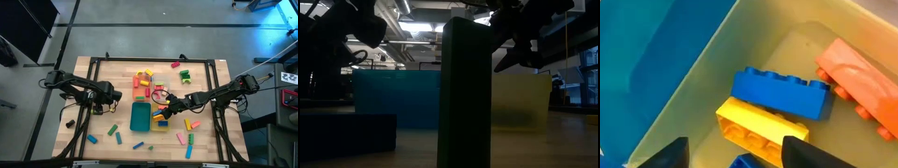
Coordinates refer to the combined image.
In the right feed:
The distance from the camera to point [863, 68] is 15.6 centimetres.
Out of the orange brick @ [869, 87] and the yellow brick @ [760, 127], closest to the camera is the orange brick.
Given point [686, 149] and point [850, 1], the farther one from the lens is point [850, 1].
